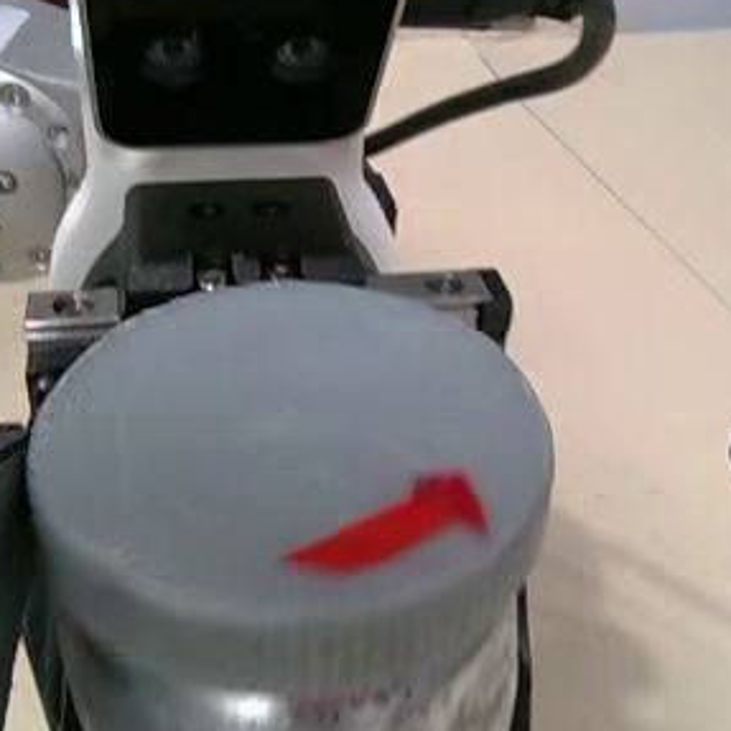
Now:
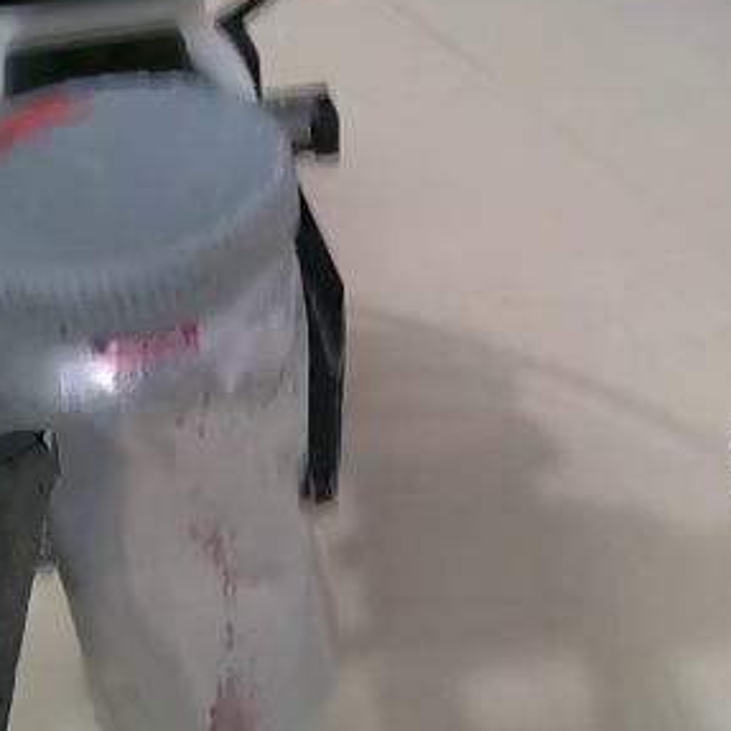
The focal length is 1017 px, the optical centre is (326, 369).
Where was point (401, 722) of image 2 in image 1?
out of view
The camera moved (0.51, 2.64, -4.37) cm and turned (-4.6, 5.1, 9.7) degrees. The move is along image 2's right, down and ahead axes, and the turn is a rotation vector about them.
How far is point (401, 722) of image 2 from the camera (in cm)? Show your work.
Match in image 1: out of view, so can't triangulate
Depth by eye ≈ 28.6 cm
